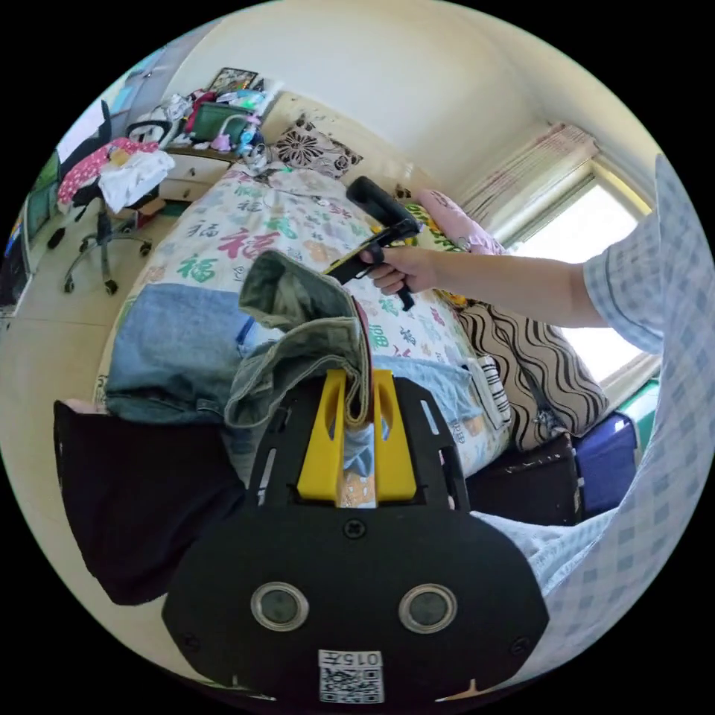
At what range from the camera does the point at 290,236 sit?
0.69 metres

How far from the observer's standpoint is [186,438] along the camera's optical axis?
18.8 centimetres

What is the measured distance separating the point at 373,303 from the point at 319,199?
2.860 ft

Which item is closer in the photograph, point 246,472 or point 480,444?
point 246,472

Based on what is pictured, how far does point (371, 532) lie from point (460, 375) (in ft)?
3.15

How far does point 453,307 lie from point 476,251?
0.43 metres

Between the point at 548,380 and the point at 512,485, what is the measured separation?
0.64m

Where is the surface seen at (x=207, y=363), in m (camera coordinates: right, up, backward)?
(-0.258, 0.002, -0.296)

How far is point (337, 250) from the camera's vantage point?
83.2cm

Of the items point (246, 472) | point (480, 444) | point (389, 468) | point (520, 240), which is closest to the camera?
point (389, 468)

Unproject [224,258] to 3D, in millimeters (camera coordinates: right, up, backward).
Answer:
(-380, 296, -465)

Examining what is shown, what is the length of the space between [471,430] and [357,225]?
1291 mm

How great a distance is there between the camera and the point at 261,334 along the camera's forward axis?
16.91 inches

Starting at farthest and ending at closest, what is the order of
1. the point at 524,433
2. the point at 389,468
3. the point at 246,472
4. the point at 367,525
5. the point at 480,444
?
the point at 524,433
the point at 480,444
the point at 246,472
the point at 389,468
the point at 367,525

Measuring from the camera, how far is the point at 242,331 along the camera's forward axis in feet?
1.16

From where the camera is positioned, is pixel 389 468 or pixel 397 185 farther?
pixel 397 185

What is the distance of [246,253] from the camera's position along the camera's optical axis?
1.697 feet

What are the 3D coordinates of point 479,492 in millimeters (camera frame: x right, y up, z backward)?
(567, -608, -792)

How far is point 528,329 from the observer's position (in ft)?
3.46

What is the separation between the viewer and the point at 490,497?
760mm

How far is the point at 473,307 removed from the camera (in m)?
1.33

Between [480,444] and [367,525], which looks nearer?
[367,525]

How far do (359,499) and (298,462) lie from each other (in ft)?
1.32
